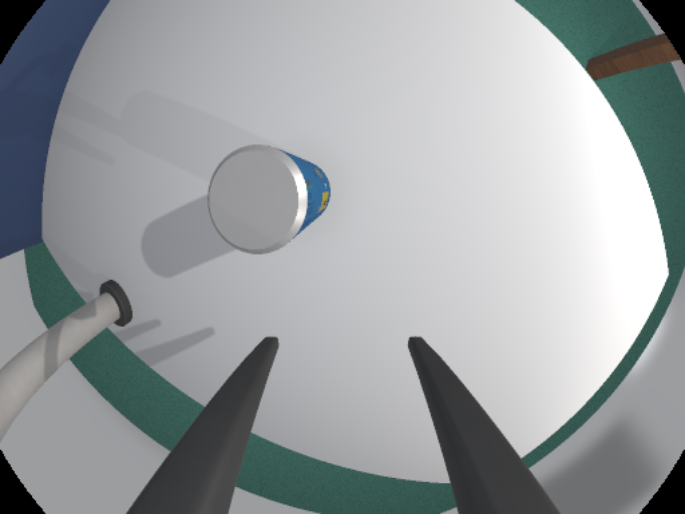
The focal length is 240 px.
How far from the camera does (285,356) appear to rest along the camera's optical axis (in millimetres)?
312

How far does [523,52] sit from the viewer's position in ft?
0.554

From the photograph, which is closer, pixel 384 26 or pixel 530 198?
pixel 384 26

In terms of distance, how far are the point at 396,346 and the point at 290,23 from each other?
1.375 feet

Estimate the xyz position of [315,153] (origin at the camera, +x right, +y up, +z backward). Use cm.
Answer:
(-2.8, 10.6, -23.3)

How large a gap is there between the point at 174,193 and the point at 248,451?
2.759 meters

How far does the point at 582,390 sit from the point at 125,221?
39.70 inches

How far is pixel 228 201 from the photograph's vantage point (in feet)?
0.429

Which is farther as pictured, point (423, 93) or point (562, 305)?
point (562, 305)

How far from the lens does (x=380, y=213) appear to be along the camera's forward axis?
24.8 cm

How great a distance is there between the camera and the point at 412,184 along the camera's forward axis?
0.775 ft

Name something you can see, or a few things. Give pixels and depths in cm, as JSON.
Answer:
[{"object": "can", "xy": [265, 197], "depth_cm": 12.9}]

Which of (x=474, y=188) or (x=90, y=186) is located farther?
(x=90, y=186)

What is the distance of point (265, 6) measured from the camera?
0.175 metres

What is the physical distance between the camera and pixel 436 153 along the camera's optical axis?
22.5 cm

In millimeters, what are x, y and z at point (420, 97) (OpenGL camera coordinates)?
(81, 166, -208)

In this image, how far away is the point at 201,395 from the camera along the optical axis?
0.365 meters

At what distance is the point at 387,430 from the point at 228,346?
30.7cm
